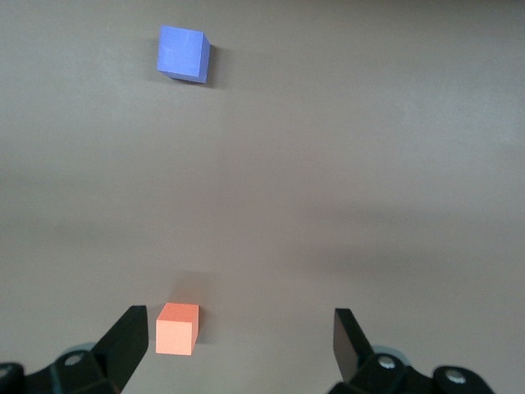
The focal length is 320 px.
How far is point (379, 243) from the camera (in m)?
0.57
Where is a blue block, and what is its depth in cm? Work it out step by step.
Pixel: (183, 47)
Edge pixels: (180, 78), (186, 29)
Size in the image = √((186 − 180)² + (78 − 29)²) = 49 px
Real size ≈ 6.5 cm
Distance = focal length × real size / size in the image = 320 × 6.5 / 49 = 42.4 cm
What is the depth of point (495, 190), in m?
0.55
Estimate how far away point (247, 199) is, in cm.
54.9
